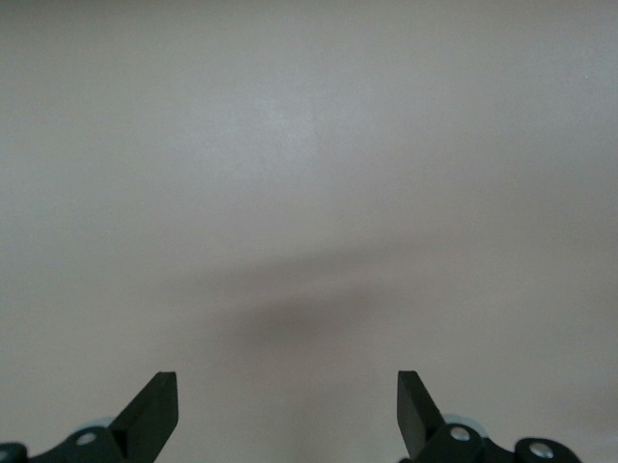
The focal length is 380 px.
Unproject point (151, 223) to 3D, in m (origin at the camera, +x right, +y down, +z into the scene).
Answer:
(-0.237, -0.018, 0.550)

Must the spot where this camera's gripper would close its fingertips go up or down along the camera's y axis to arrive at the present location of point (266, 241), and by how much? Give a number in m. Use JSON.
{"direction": "up", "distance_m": 0.053}

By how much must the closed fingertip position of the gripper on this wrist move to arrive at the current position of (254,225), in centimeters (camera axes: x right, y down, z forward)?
(-7.5, -7.8, 39.4)

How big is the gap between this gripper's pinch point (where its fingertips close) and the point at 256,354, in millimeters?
449

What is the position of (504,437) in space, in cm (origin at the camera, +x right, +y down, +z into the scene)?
(32.8, 34.5, 63.2)

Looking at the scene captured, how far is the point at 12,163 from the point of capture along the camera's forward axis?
527 millimetres

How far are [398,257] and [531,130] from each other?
10.85 inches

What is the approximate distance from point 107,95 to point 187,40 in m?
0.137

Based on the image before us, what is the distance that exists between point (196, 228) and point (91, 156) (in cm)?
17.9

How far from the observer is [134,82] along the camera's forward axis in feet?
1.707

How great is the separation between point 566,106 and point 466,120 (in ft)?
0.504

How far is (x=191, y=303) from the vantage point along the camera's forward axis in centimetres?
57.1

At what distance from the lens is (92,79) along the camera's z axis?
1.695ft

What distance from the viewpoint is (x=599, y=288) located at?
602mm

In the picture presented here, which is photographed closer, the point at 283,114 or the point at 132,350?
the point at 283,114

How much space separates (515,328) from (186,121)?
0.603 m

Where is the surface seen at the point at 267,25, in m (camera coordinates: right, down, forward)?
(-0.061, -0.293, 0.518)

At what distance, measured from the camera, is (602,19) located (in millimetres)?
540

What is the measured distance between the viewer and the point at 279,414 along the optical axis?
0.605m

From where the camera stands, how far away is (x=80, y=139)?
20.78 inches

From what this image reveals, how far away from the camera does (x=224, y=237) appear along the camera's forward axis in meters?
0.559

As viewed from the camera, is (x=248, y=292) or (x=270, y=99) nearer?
(x=270, y=99)

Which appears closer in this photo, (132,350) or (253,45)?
(253,45)

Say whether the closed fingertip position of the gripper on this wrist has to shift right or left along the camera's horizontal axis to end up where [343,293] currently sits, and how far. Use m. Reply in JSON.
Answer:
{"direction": "right", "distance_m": 0.059}

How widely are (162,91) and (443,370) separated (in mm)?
608
